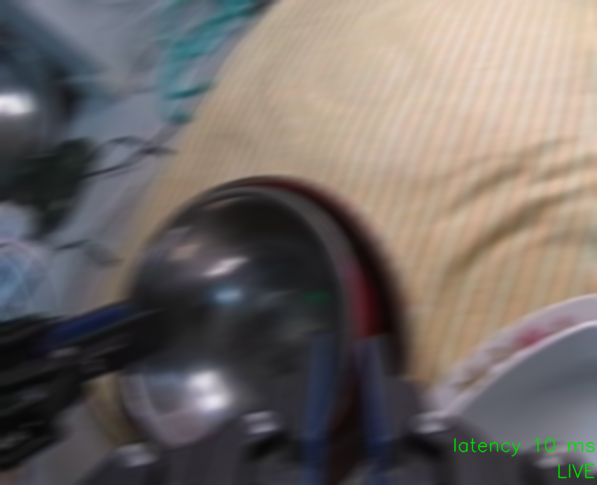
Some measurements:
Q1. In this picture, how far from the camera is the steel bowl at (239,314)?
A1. Estimated at 17.8 centimeters.

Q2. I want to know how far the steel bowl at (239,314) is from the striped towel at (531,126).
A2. Somewhere around 18.4 centimeters.

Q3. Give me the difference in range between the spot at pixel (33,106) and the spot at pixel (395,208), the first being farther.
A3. Close to 27.4 centimeters.

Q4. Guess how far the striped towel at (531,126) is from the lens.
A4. Its depth is about 18.9 centimeters.

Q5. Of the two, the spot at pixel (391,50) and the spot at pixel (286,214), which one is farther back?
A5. That would be the spot at pixel (391,50).

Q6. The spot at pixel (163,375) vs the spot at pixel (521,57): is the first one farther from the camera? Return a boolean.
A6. false

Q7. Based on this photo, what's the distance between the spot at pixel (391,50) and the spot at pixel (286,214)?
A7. They're about 17.7 centimeters apart.

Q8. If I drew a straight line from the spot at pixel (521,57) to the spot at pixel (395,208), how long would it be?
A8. Estimated: 13.2 centimeters.

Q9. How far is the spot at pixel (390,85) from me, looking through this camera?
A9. 24.4 centimeters, roughly.

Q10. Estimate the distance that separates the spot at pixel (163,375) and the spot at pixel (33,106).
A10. It's about 54.5 centimeters.

